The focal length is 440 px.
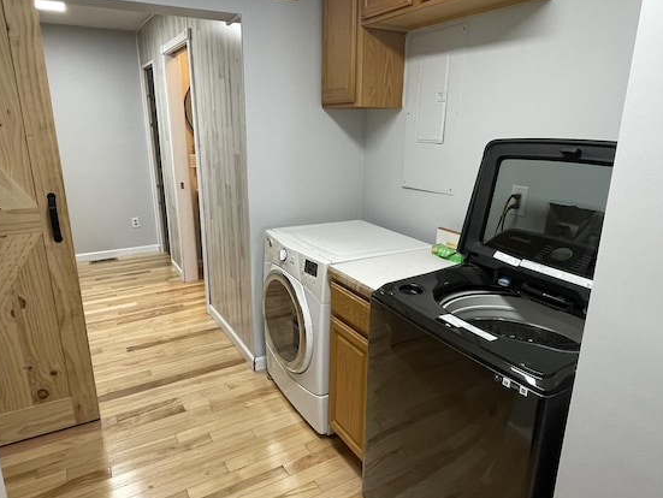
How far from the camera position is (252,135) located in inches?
91.4

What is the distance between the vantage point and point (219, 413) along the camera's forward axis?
7.49ft

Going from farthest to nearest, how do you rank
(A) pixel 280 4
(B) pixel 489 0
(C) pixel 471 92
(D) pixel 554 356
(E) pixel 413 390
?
(A) pixel 280 4 → (C) pixel 471 92 → (B) pixel 489 0 → (E) pixel 413 390 → (D) pixel 554 356

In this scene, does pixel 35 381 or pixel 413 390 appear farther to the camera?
pixel 35 381

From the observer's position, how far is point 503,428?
3.27ft

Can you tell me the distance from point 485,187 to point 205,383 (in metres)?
1.90

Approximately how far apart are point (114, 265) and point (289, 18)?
3.44 m

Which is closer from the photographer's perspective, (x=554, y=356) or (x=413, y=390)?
(x=554, y=356)

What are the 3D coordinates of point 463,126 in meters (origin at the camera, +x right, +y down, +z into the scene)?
(0.59, -0.54, 1.95)

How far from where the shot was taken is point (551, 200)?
1.44 meters

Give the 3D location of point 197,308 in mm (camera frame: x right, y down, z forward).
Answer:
(-1102, 491, 3599)

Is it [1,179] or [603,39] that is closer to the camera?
[603,39]

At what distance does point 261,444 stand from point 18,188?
1.56m

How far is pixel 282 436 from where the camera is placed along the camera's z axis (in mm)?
2128

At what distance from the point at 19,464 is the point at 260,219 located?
158 cm

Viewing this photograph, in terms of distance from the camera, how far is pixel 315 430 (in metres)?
2.11

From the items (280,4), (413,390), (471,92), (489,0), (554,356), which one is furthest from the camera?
(280,4)

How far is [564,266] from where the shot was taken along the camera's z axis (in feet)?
4.39

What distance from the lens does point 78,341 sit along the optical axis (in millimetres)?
2105

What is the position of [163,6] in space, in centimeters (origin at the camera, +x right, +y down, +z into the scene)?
(-78, -112, 201)

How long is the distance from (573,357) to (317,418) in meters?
1.35

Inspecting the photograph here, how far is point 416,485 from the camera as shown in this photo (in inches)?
53.1

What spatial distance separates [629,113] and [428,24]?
1.59 meters
